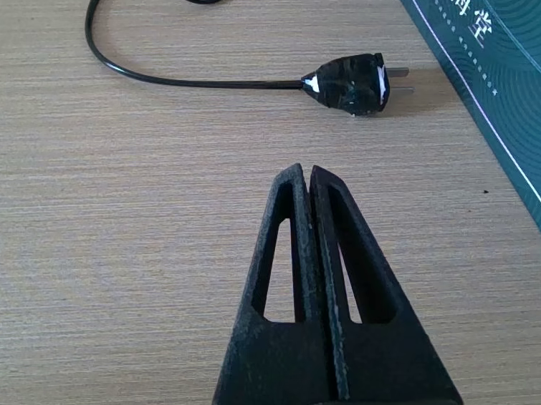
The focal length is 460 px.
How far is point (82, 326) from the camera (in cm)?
21.3
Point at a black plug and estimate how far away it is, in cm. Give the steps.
Location: (347, 85)
Endpoints: (325, 63), (387, 99)
Apparent span = √((387 - 325)² + (99 - 63)²) = 72 px
Real span ≈ 4.1 cm
Distance from the camera = focal length · real span / apparent span = 460 · 4.1 / 72 = 26.2 cm
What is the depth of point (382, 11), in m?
0.306
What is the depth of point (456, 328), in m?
0.225
